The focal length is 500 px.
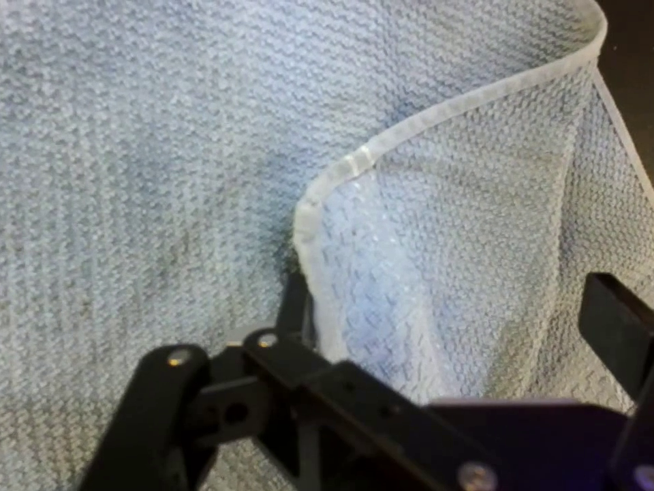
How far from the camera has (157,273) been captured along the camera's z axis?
0.175 metres

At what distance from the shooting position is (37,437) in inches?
6.46

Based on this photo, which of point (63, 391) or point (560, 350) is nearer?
point (63, 391)

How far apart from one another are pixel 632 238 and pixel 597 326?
0.137 m

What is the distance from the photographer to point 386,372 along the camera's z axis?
0.192 meters

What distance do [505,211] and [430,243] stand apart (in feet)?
0.137

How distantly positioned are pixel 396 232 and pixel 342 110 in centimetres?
5.3

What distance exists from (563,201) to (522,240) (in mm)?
35

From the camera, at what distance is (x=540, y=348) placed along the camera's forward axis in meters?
0.237

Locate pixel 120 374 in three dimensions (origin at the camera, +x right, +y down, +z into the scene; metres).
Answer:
(-0.069, 0.043, 0.172)

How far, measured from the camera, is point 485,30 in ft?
0.703

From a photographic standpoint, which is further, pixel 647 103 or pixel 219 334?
pixel 647 103

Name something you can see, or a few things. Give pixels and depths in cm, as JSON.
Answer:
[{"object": "towel", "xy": [124, 171], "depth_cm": 16.9}]

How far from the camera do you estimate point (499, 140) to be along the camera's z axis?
0.709 feet

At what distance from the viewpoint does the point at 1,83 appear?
15.4 centimetres

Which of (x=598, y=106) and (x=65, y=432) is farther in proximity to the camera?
(x=598, y=106)

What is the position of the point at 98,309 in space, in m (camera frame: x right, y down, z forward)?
(-0.075, 0.021, 0.169)

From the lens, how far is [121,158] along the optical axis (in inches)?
6.63
